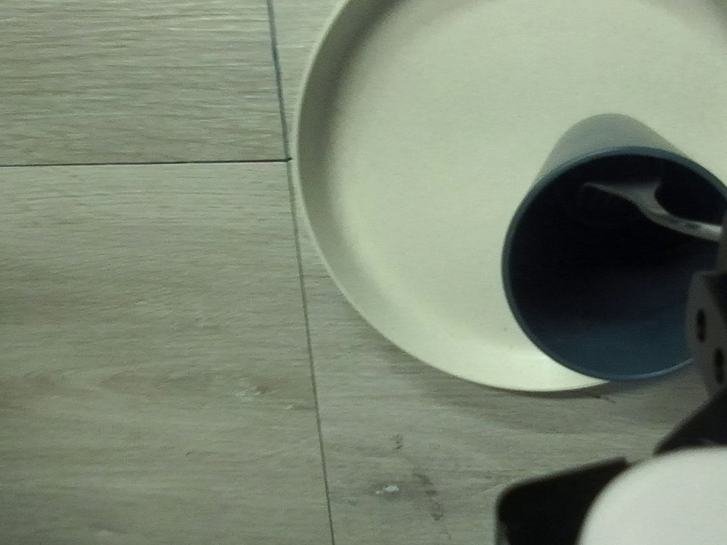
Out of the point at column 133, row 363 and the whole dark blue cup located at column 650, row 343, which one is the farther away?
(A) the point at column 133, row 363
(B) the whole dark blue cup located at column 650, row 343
A

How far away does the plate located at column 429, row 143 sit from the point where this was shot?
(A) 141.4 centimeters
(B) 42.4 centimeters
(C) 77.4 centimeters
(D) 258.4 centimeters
B

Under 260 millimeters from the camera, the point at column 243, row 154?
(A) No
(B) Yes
A

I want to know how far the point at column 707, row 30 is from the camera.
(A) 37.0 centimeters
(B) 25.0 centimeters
A

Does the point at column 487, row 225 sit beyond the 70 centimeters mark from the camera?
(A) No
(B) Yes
A

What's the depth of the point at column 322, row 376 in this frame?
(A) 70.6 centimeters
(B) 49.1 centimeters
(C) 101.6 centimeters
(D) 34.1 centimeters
B

